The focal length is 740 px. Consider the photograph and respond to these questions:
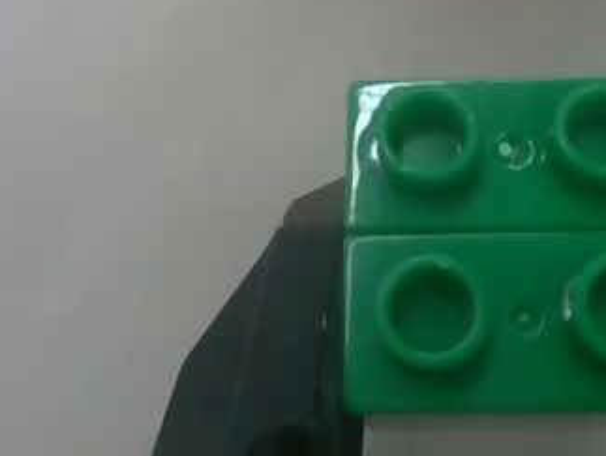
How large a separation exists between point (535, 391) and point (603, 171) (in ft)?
0.071

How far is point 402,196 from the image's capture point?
0.241 feet

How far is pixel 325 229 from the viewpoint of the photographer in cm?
7.9

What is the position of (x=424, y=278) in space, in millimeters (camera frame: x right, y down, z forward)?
(11, 5, 69)

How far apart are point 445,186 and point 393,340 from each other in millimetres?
16

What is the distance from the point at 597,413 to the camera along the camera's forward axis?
64 millimetres

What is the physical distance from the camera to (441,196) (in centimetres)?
7.2

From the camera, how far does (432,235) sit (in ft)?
0.234

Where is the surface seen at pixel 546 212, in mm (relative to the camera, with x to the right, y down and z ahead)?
(24, -1, 70)

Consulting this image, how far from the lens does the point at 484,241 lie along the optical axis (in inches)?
2.76

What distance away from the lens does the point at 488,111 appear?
0.074 metres

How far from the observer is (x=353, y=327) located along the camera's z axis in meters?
0.069

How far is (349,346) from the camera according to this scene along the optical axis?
0.226 ft

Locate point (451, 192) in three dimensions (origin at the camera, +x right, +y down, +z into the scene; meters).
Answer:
(0.015, -0.004, 0.072)
